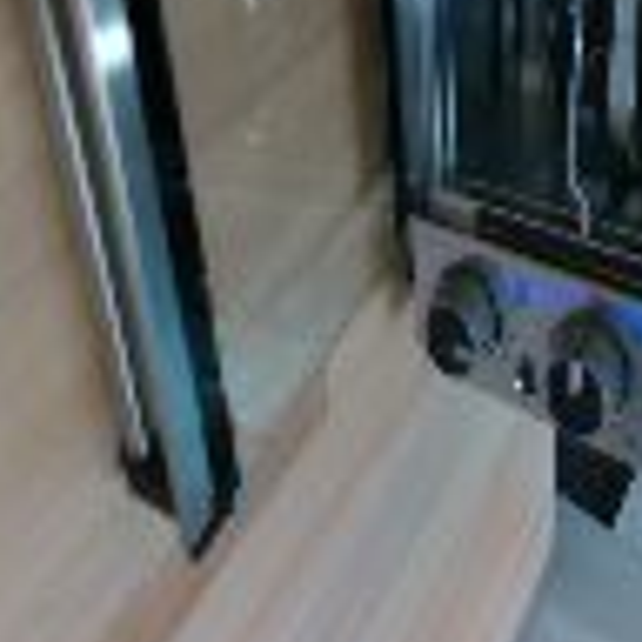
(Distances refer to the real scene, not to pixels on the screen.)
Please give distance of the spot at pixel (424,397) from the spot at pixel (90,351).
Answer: 26.7 cm
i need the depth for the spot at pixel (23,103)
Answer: 26.0 cm
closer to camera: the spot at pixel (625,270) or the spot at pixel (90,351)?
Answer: the spot at pixel (90,351)
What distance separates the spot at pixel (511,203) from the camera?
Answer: 40.3 cm
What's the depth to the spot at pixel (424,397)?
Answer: 51.9 cm
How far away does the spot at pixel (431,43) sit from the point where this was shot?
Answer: 39.5 cm
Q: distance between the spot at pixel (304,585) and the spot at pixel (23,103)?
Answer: 25.4 cm
